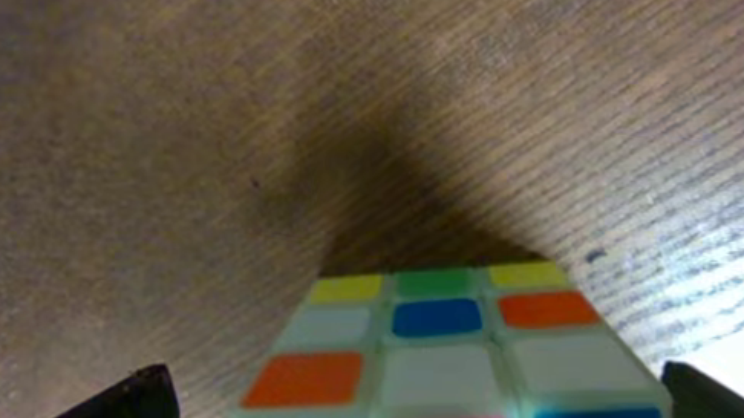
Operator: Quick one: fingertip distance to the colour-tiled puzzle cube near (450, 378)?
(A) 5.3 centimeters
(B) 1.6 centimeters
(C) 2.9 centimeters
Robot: C
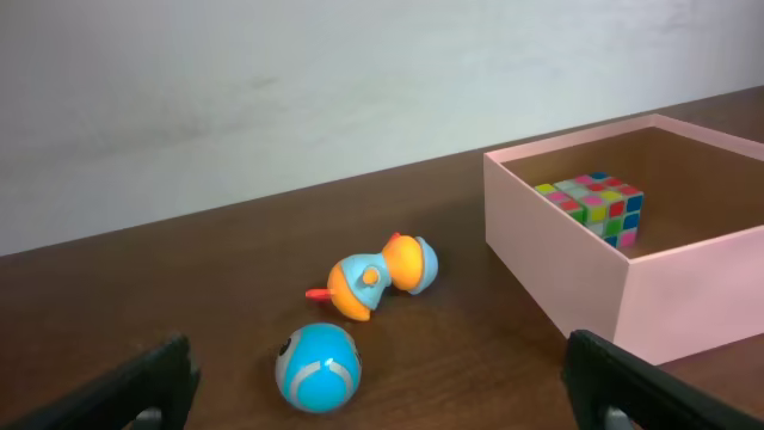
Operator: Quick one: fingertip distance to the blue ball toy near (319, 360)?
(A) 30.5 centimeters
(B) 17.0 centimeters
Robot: B
